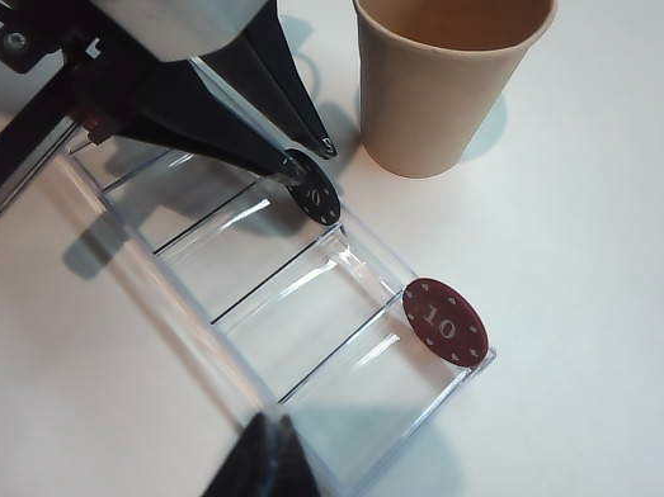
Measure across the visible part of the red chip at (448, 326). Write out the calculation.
Actual span: about 3.7 cm
Edge pixels: (411, 284), (480, 362)
Span in pixels = sqrt((480 - 411)^2 + (362 - 284)^2) = 104 px
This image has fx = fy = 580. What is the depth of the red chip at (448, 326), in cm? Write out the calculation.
Distance = focal length * actual span / span in pixels = 580 * 3.7 / 104 = 20.6 cm
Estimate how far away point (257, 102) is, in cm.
22.4
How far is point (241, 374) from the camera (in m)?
0.23
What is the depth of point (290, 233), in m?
0.26
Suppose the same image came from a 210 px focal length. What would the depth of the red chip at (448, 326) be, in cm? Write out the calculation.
Distance = focal length * actual span / span in pixels = 210 * 3.7 / 104 = 7.5 cm
